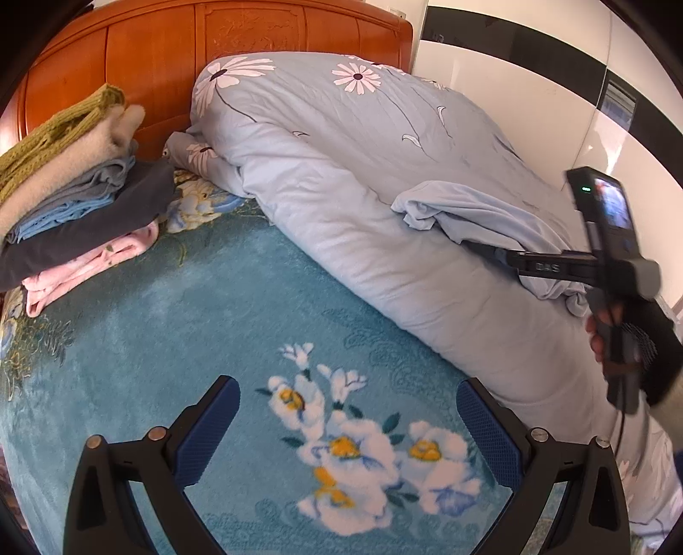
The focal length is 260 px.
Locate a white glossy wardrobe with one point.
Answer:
(534,94)

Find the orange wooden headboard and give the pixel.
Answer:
(171,56)

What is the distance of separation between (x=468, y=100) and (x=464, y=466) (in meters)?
1.288

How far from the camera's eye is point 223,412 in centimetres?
8.7

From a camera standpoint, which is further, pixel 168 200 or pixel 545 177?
pixel 545 177

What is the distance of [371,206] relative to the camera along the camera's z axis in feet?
1.098

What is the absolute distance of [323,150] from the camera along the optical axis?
431 mm

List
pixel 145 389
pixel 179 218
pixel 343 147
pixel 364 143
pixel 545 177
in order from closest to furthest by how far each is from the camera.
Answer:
pixel 145 389, pixel 179 218, pixel 343 147, pixel 364 143, pixel 545 177

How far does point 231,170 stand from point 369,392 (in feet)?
1.418

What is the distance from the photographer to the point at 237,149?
37.0cm

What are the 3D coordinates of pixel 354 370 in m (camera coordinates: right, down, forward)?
(0.009, 0.070, 0.256)

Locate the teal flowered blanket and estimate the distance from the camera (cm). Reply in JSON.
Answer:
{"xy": [171, 342], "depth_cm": 24.3}

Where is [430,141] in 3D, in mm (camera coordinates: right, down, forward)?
(250, -471, 647)

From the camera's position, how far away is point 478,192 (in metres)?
0.337

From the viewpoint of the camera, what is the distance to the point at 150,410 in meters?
0.190

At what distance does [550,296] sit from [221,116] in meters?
0.666

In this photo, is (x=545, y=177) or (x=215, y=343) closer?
(x=215, y=343)

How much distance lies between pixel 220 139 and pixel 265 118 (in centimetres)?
10.4

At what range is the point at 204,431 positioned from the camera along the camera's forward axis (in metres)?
0.072

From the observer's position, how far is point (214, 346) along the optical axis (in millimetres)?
250
